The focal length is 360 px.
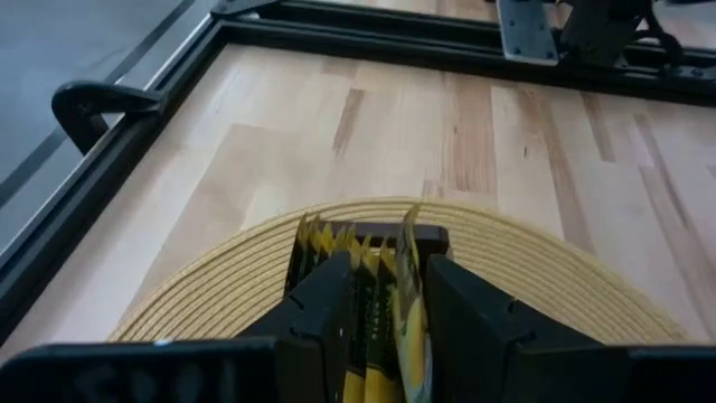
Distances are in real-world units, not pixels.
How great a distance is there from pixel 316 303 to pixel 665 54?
442 mm

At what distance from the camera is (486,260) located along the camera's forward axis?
234mm

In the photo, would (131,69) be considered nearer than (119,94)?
No

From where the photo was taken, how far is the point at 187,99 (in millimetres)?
321

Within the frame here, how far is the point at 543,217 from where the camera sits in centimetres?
25.9

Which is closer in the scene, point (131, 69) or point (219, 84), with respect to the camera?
point (219, 84)

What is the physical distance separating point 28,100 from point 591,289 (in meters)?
2.121

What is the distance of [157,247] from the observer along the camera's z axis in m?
0.233

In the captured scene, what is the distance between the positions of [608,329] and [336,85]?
282 millimetres

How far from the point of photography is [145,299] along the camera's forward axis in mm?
208

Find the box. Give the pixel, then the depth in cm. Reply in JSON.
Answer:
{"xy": [324, 237], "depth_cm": 14.4}

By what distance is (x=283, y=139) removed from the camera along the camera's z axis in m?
0.296

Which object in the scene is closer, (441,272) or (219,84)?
(441,272)

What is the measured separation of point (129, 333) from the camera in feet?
0.645

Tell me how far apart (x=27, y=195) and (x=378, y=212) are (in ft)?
5.096

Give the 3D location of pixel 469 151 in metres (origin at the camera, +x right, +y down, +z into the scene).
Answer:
(0.088, -0.043, 0.295)

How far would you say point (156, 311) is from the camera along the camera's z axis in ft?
0.670

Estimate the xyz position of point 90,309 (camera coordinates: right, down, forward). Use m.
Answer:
(-0.157, 0.060, 0.207)

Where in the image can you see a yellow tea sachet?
(405, 284)
